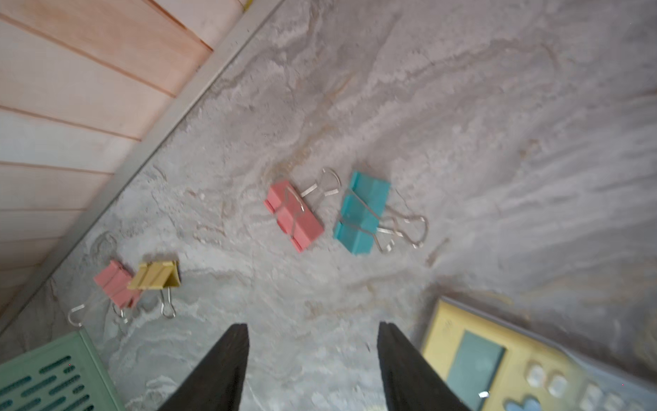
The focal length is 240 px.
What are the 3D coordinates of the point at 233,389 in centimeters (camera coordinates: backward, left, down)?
(-8.0, 3.3, 5.8)

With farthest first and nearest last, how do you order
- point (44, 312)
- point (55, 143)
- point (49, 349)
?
point (44, 312)
point (49, 349)
point (55, 143)

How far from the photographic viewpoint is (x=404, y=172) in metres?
0.172

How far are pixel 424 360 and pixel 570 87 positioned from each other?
0.558 feet

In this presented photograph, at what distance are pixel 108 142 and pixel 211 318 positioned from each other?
0.704ft

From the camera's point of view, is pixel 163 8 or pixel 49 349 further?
pixel 49 349

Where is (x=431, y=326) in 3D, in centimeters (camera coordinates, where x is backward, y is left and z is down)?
(-16.1, -6.7, 7.4)

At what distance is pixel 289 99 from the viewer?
19.3 centimetres

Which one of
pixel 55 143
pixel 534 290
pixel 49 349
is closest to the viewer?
pixel 534 290

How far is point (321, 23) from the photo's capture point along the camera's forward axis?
0.182 meters

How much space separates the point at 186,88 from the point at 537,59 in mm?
290

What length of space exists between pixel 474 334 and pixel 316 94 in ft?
0.616

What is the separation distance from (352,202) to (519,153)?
107 millimetres

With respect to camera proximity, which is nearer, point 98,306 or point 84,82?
point 84,82

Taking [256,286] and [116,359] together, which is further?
[116,359]

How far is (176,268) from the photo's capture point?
0.234 meters

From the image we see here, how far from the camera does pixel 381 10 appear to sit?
0.170 m

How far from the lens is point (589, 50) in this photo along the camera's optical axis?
0.141 meters

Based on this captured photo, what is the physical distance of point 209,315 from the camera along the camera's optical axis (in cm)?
22.8

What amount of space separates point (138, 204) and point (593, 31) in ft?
1.260

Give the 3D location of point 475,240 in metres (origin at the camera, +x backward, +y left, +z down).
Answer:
(-0.162, -0.096, 0.021)

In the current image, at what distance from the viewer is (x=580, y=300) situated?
0.149m

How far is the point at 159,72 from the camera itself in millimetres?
220
